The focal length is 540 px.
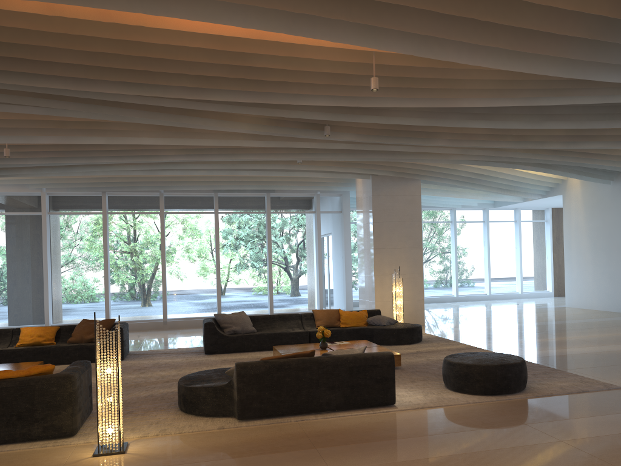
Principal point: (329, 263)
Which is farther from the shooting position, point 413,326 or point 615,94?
point 413,326

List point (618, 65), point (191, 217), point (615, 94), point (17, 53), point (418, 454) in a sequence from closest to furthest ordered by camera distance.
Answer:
point (418, 454), point (17, 53), point (618, 65), point (615, 94), point (191, 217)

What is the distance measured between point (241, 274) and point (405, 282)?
177 inches

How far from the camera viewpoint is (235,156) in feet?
32.1

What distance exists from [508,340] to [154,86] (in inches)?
301

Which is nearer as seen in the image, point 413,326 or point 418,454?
point 418,454

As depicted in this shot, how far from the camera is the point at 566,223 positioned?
16646mm

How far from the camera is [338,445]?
4579 mm

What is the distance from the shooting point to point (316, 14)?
441cm

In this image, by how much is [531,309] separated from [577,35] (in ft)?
39.8

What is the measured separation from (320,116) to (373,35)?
2.43 m

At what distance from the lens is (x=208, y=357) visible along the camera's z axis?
30.2 feet

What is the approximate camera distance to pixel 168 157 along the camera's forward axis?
9.72 metres

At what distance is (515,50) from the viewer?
208 inches

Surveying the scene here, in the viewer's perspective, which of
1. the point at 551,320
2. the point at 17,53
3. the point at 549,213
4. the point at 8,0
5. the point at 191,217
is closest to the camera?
the point at 8,0

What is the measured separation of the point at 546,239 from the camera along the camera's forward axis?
21325 millimetres

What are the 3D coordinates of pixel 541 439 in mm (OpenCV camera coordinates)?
(1802, 1491, 4569)

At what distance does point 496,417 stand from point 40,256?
12.0 metres

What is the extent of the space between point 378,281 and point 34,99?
8.19 meters

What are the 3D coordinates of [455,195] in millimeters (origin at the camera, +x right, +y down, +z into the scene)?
(3923, -2128, 16743)

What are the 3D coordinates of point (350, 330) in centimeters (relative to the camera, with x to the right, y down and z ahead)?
(39, 125, 1007)

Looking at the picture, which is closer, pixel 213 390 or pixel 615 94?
pixel 213 390

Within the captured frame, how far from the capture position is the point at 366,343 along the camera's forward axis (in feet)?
29.0
